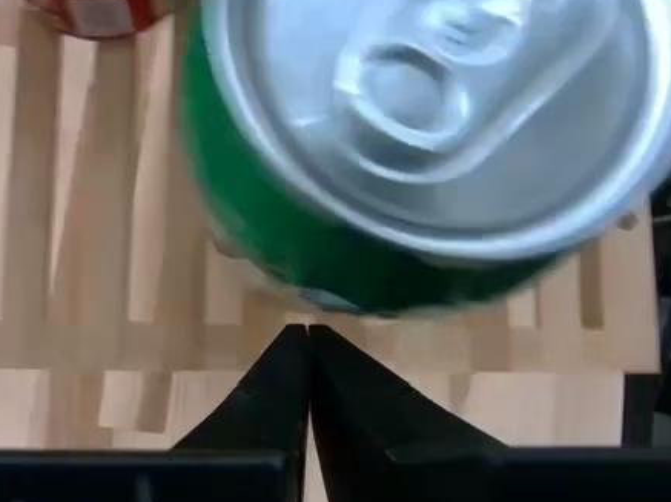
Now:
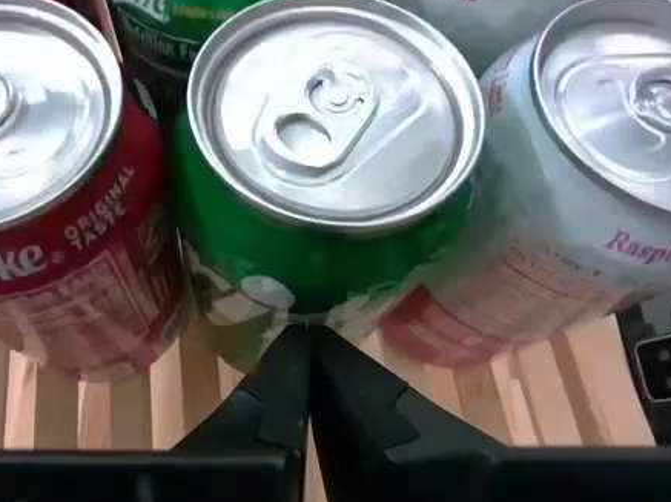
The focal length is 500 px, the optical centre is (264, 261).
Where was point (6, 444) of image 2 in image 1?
out of view
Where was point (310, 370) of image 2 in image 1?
on the gripper
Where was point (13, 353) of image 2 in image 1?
out of view
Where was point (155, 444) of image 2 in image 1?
[137, 115]
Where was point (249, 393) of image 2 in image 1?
on the gripper
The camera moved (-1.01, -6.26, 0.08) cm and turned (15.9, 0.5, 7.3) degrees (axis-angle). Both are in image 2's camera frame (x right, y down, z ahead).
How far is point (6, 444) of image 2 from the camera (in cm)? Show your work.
Match in image 1: out of view, so can't triangulate
Depth by eye ≈ 17.9 cm
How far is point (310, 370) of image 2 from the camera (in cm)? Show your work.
Match in image 1: it moves with the camera, so can't triangulate
Depth by eye ≈ 8.5 cm
